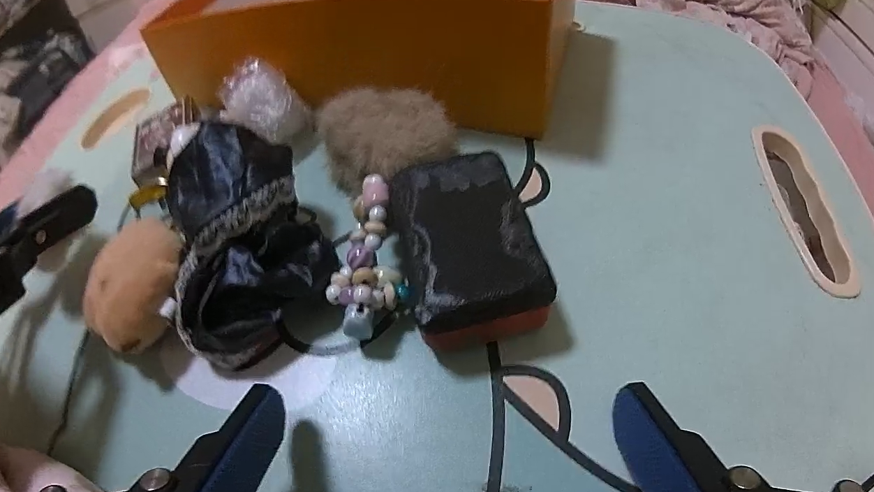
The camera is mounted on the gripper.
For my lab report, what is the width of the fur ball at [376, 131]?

47 millimetres

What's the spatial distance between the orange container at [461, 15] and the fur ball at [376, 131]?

54 millimetres

